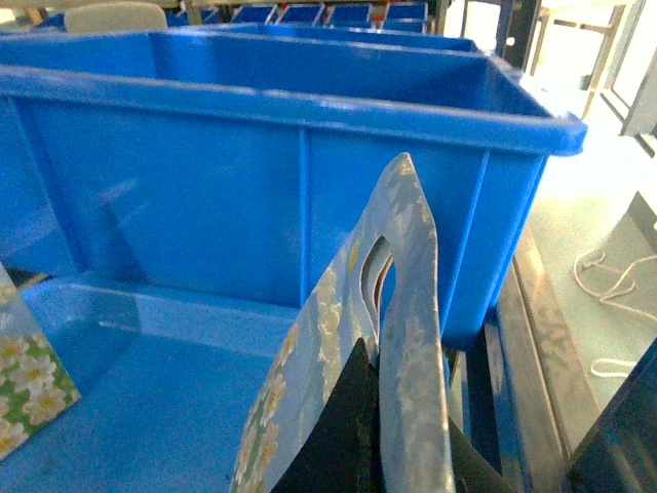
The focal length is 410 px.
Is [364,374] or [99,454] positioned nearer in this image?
[364,374]

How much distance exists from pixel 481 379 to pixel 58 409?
273mm

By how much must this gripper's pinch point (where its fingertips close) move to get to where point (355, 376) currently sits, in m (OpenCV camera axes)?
(-0.006, 0.000, -0.024)

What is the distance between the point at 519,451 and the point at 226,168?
228mm

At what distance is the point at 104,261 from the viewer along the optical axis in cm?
31.9

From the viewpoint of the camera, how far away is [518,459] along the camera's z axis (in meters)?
0.213

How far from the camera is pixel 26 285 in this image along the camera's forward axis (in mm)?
349

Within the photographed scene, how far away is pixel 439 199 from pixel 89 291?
272mm

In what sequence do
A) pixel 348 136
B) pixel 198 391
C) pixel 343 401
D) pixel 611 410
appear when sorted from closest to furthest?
pixel 343 401
pixel 611 410
pixel 348 136
pixel 198 391

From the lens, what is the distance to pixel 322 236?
10.29 inches

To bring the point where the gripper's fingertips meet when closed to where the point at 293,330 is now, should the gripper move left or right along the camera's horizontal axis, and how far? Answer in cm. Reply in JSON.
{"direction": "left", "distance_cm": 2.8}

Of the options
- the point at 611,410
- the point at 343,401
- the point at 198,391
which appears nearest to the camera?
the point at 343,401

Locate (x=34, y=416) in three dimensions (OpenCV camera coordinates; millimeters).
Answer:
(-178, 93, 239)

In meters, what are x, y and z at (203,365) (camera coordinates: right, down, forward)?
(-0.095, 0.076, 0.290)

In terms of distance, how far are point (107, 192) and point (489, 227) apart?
0.251 m

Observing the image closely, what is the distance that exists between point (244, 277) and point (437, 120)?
16.9 cm

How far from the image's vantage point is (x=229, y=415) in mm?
257

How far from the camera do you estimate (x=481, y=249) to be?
245 millimetres

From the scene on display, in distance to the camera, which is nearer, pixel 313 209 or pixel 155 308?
pixel 313 209

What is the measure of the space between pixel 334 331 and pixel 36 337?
20.0 cm

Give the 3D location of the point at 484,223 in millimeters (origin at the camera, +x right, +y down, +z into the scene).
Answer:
(83, -19, 235)

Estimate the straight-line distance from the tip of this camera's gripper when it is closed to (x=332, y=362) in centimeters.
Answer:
2.6

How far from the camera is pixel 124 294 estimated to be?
0.314 metres

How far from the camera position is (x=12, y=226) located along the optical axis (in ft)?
1.047

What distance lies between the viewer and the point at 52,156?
27.4 cm

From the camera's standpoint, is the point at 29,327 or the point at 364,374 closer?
the point at 364,374

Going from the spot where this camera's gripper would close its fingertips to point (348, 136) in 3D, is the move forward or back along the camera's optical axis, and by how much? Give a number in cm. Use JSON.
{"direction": "forward", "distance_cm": 12.2}
